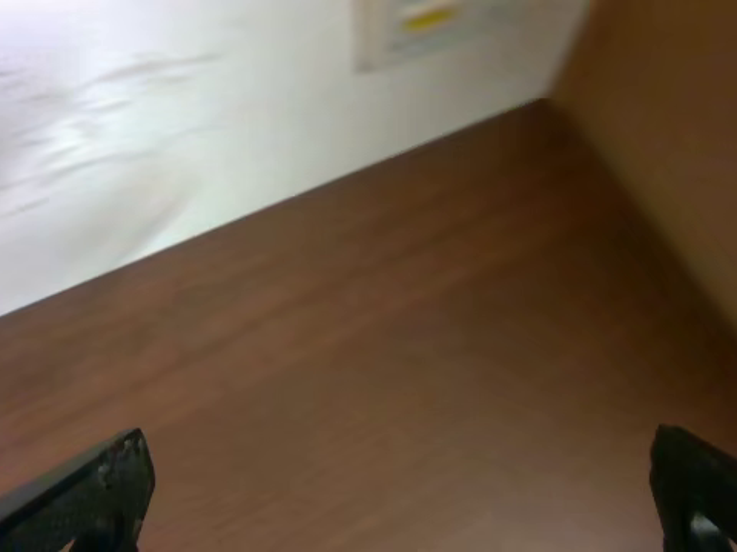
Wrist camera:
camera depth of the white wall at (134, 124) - 32 cm
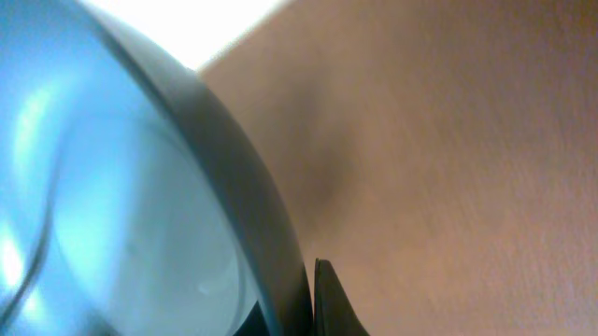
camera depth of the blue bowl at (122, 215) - 13 cm
